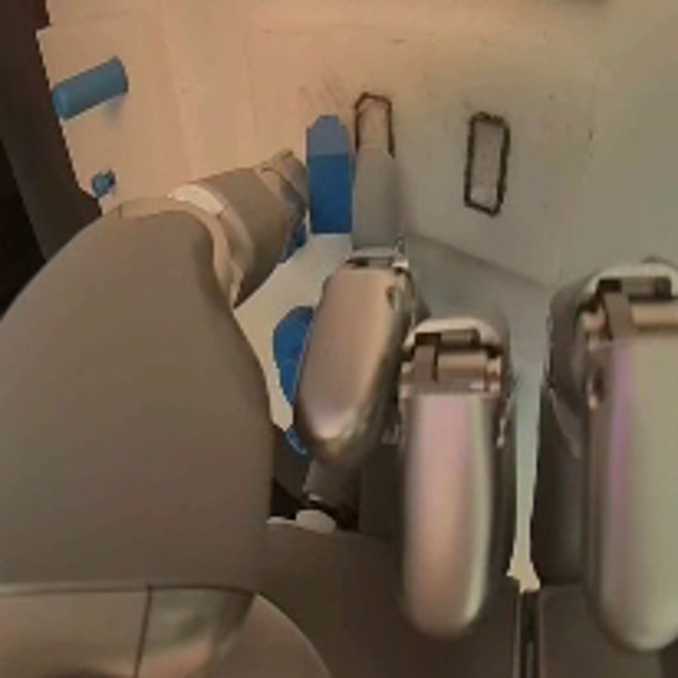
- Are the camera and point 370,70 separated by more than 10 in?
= no
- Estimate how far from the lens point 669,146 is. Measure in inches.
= 3.6
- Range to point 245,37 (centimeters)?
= 14.9
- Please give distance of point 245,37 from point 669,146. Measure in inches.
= 5.6
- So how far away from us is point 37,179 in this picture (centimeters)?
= 38.2
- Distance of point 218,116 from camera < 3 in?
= no
